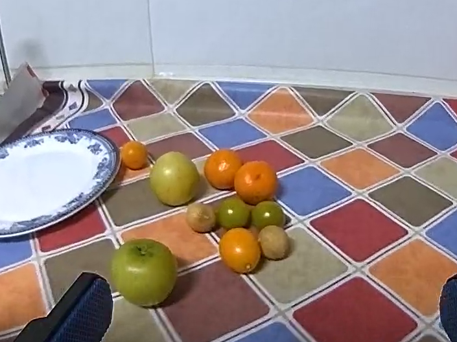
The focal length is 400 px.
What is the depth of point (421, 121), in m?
0.532
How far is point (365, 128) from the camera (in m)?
0.534
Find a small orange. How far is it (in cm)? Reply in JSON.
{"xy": [239, 249], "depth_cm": 30.3}
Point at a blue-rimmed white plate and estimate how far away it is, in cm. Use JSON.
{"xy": [34, 179], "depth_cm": 41.1}
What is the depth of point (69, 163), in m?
0.441
